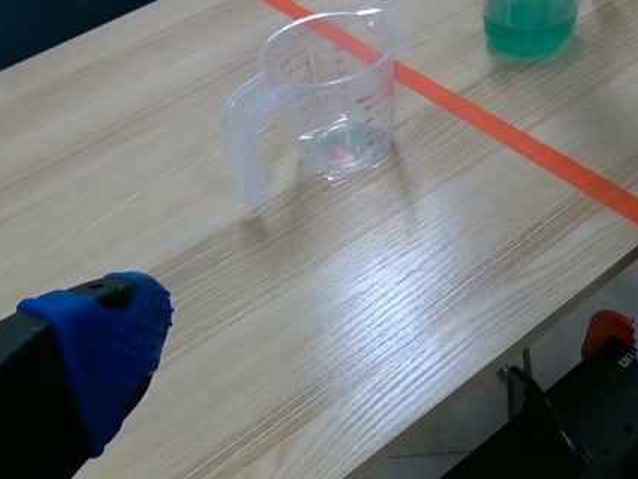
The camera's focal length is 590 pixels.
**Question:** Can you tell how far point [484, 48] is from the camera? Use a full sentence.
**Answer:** From the viewpoint of this photo, point [484, 48] is 51.6 cm away.

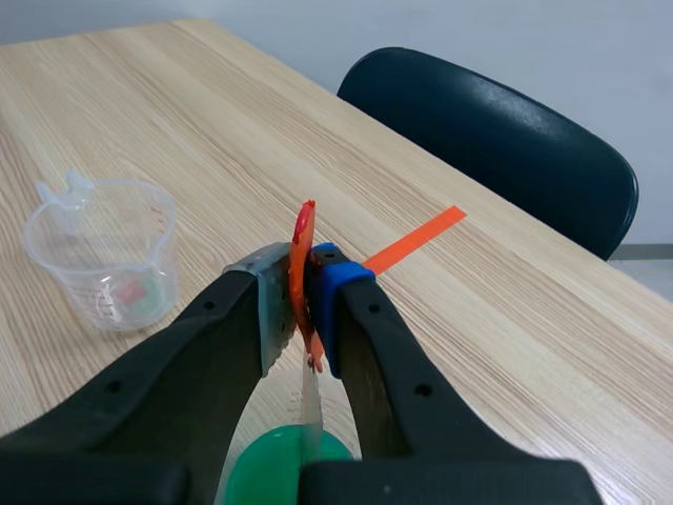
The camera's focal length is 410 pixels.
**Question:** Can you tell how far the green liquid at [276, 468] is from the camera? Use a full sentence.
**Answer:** From the viewpoint of this photo, the green liquid at [276, 468] is 23.3 cm away.

